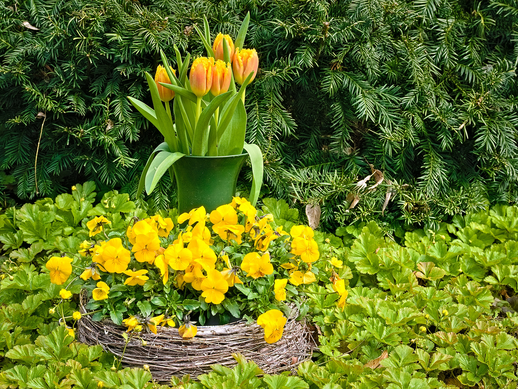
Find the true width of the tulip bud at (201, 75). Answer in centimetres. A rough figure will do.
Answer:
3 centimetres.
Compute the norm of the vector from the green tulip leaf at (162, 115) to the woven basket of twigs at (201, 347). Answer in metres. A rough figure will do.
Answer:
0.36 metres.
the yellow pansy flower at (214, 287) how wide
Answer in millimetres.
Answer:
50 millimetres.
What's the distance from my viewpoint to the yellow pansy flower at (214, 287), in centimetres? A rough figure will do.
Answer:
90 centimetres.
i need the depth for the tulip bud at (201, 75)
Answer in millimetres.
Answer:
914 millimetres.
